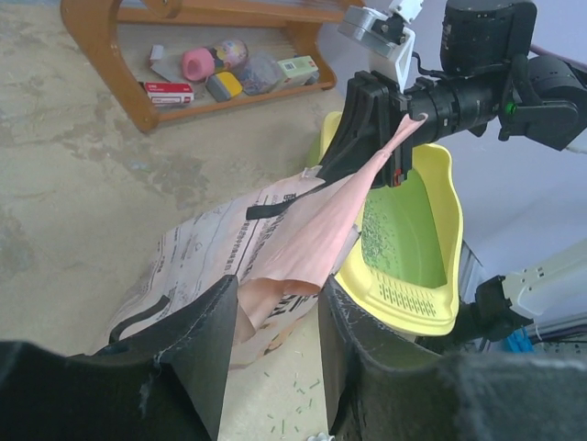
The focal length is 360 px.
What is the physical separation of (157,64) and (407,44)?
14.32 inches

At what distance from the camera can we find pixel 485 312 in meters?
0.592

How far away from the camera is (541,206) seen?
2.519 ft

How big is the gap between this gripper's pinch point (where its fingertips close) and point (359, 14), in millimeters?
243

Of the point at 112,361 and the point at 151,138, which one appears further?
the point at 151,138

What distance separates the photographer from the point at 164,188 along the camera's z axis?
0.435 meters

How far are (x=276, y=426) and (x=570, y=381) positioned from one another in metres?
0.414

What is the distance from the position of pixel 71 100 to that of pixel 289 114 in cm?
36.9

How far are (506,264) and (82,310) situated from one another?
0.889 metres

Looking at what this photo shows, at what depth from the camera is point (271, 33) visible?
2.505ft

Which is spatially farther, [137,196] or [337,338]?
[137,196]

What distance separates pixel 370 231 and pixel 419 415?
62.7cm

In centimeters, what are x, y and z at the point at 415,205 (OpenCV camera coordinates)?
(23.5, -3.6, 71.0)

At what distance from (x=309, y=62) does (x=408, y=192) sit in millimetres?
324

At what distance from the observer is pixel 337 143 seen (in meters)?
0.352

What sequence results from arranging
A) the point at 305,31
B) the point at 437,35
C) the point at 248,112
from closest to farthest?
the point at 248,112
the point at 437,35
the point at 305,31

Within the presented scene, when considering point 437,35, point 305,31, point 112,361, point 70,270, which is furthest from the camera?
point 305,31

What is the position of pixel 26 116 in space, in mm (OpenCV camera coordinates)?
(-285, -112, 370)

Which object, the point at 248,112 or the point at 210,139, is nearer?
the point at 210,139

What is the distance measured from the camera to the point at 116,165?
0.408 m

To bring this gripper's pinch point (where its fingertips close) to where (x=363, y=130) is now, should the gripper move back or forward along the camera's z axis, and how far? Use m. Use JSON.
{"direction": "forward", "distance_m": 0.177}

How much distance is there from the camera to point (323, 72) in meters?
0.790

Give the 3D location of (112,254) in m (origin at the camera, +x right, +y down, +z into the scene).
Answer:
(-0.190, 0.032, 0.362)

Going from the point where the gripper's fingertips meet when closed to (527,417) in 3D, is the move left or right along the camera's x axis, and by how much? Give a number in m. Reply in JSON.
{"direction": "right", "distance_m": 0.029}

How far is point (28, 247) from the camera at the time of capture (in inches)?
12.54

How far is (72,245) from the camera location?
1.123 feet

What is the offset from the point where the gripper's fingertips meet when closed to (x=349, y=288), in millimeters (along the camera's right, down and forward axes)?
(71, 55, 288)
